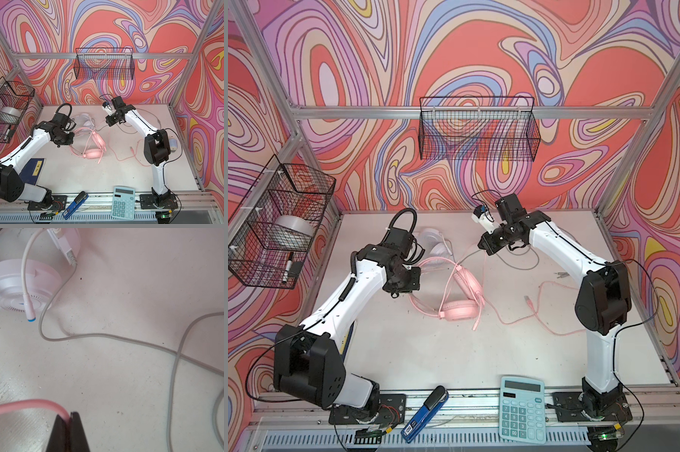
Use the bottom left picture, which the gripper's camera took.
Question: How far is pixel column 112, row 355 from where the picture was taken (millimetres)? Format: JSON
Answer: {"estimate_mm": 249}

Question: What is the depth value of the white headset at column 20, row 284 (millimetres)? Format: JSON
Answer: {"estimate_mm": 160}

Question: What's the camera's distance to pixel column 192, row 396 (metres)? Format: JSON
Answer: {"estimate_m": 0.251}

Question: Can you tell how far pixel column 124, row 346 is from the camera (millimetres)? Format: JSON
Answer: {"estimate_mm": 252}

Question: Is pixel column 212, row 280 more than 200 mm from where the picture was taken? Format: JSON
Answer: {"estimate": true}

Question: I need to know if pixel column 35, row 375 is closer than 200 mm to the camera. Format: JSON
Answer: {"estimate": false}

